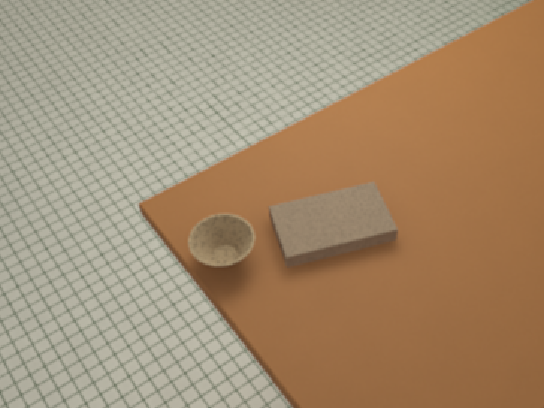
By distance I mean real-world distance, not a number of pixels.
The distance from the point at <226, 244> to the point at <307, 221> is 12.7 centimetres.
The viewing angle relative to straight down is 41 degrees.
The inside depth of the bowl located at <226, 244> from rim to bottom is 3.9 centimetres.
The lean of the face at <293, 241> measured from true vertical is 90 degrees.
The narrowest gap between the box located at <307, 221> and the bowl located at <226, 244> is 4.0 centimetres.
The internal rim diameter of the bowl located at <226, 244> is 8.9 centimetres.
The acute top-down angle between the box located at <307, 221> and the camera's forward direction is 79 degrees.
